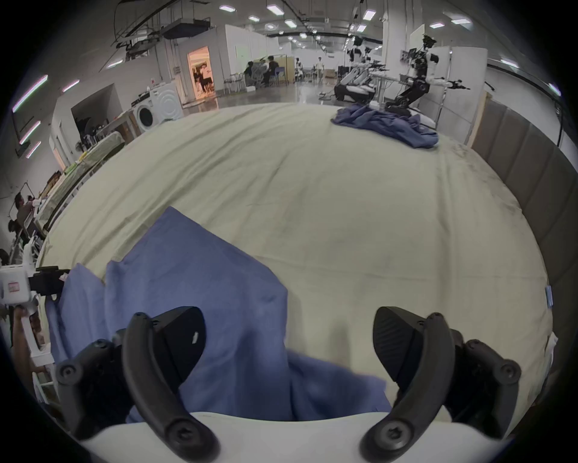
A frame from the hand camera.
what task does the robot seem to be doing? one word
Laundry
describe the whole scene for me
A wrist camera looks across a wide surface covered in a pale cream sheet, with dark gripper fingers at the bottom edge. Pieces of blue fabric lie near the gripper and at the far end. Behind it is a large indoor space with ceiling lights, front-loading machines, robotic equipment and a few people.
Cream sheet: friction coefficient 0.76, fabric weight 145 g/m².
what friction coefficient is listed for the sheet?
The sheet's listed friction coefficient is 0.76.
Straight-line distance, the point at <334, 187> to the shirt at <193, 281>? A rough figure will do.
Approximately 209 mm
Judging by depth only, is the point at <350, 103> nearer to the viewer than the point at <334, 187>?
Nope
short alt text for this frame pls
Robot gripper over cloth on a sheet
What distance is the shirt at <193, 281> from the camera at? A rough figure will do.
Approximately 148 mm
